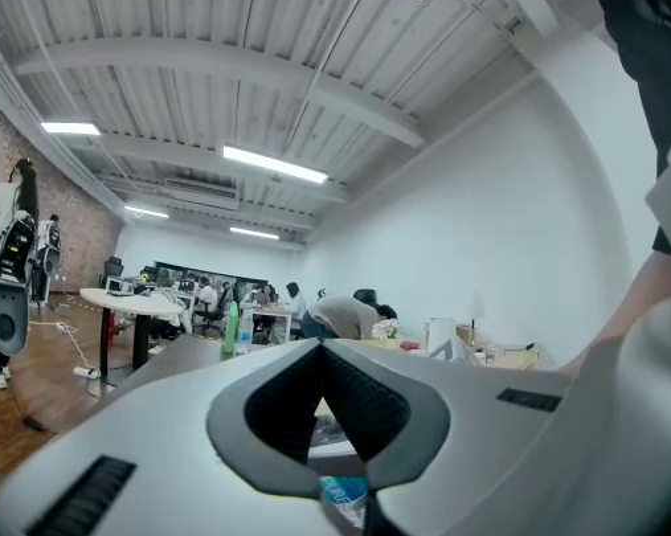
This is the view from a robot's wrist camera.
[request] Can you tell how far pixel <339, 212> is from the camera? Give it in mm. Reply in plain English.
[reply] Pixel <339, 212> has a depth from the camera of 3697 millimeters.
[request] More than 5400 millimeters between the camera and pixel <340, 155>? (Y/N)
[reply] N
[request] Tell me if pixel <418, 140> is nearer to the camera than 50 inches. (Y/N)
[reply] N
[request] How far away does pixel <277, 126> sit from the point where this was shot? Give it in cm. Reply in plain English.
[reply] In this image, the depth of pixel <277, 126> is roughly 192.2 centimeters.
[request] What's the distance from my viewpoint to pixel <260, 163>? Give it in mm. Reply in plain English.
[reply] From the viewpoint of this photo, pixel <260, 163> is 1826 millimeters away.
